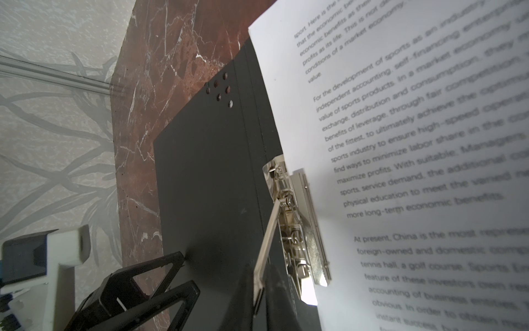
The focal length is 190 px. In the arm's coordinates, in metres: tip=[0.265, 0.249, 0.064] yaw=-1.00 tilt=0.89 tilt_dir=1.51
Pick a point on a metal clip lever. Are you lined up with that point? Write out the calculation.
Metal clip lever: pixel (276, 214)
Where the gripper would land if lowered straight down: (303, 246)
Offset right in the image ≈ -0.012 m
Offset up in the image ≈ 0.020 m
Image right, in the arm's axes = (cos(yaw), sin(yaw)) = (cos(-1.00), sin(-1.00)) = (0.540, -0.841)
Image up, in the arm's axes = (-sin(yaw), cos(yaw)) = (0.841, 0.540)
Move = offset right × image right + offset up × image up = -0.012 × (0.540, -0.841) + 0.020 × (0.841, 0.540) = (0.010, 0.021) m
New position = tip + move = (0.265, 0.249) + (0.010, 0.021) = (0.275, 0.270) m
Length of the move = √(0.010² + 0.021²) = 0.023 m
Lined up (within 0.02 m)? 0.023 ≥ 0.02, so no
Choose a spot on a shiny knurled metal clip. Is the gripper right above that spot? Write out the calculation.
Shiny knurled metal clip: pixel (293, 210)
Where the gripper would land if lowered straight down: (303, 246)
Offset right in the image ≈ -0.006 m
Offset up in the image ≈ 0.022 m
Image right, in the arm's axes = (cos(yaw), sin(yaw)) = (cos(-1.00), sin(-1.00)) = (0.540, -0.841)
Image up, in the arm's axes = (-sin(yaw), cos(yaw)) = (0.841, 0.540)
Move = offset right × image right + offset up × image up = -0.006 × (0.540, -0.841) + 0.022 × (0.841, 0.540) = (0.015, 0.017) m
New position = tip + move = (0.265, 0.249) + (0.015, 0.017) = (0.280, 0.266) m
Length of the move = √(0.015² + 0.017²) = 0.023 m
Lined up (within 0.02 m)? 0.023 ≥ 0.02, so no
